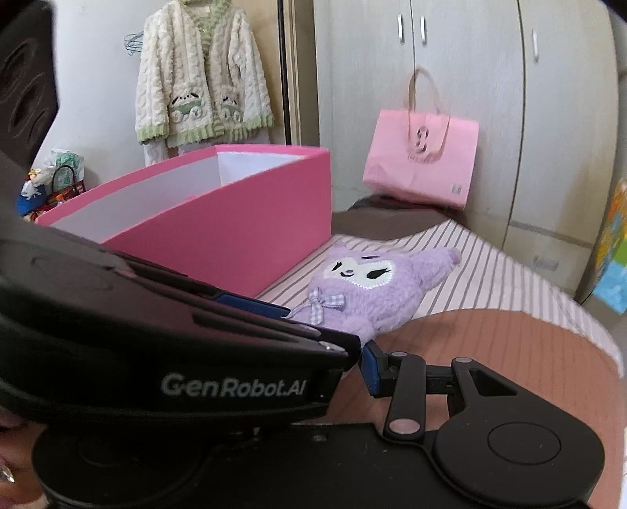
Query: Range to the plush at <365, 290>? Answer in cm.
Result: 14.3 centimeters
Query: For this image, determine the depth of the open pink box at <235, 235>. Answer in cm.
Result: 22.2 centimeters
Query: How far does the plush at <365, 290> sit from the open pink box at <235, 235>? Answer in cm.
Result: 12.4 centimeters
